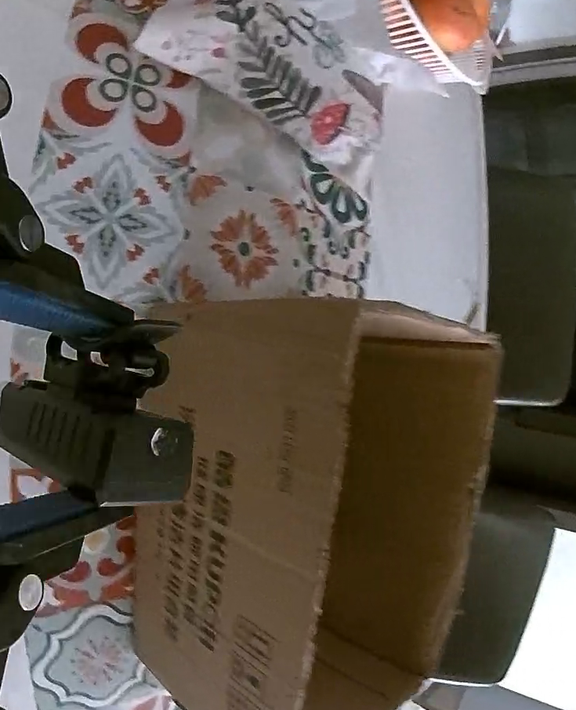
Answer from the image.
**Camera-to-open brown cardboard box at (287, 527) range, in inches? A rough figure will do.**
7

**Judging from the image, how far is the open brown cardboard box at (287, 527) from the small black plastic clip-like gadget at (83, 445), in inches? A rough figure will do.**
4

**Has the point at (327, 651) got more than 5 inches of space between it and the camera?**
yes

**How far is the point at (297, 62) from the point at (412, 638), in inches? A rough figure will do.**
15

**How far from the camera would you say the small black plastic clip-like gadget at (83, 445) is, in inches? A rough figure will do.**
4

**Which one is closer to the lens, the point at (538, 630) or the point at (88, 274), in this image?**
point at (88, 274)

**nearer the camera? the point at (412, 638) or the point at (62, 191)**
point at (62, 191)

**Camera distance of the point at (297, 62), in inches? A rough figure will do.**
11

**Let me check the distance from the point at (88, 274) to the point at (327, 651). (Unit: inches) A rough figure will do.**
12

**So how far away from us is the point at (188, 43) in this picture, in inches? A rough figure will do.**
9

